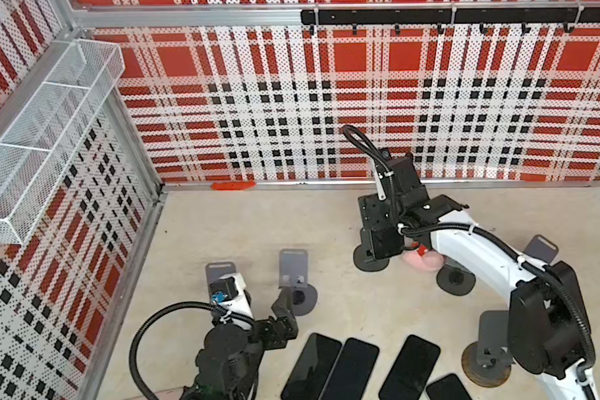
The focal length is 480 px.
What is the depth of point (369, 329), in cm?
97.9
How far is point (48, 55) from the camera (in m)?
0.851
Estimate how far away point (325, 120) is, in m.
1.145
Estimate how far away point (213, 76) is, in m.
1.041
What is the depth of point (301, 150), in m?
1.221
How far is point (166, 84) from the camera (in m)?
1.051
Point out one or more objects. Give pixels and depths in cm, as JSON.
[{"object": "black hook rail", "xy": [353, 18], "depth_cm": 89.4}, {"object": "white wire basket", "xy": [2, 200], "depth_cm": 69.5}]
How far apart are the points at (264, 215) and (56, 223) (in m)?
0.444
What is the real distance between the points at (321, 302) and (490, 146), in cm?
58.7
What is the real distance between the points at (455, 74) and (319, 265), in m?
0.515
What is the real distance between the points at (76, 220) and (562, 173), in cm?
113.3
